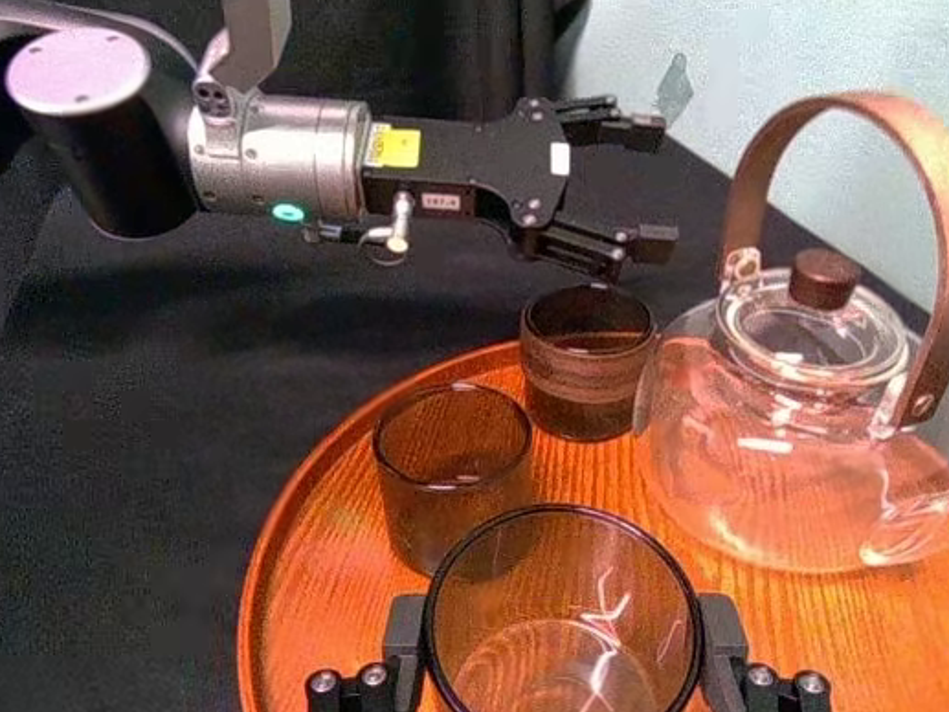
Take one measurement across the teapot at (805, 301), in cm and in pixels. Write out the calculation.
Real size ≈ 18.7 cm
Edges: (775, 117), (849, 568)
Size in the image = √((849 − 775)² + (568 − 117)²) = 457 px
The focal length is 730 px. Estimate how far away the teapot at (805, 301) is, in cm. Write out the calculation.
Depth = focal length × real size ÷ size in the image = 730 × 18.7 ÷ 457 = 29.9 cm
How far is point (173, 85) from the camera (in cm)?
33.4
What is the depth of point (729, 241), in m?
0.345
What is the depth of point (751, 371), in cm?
29.9
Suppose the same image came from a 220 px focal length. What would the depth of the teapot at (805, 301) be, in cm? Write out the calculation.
Depth = focal length × real size ÷ size in the image = 220 × 18.7 ÷ 457 = 9.0 cm
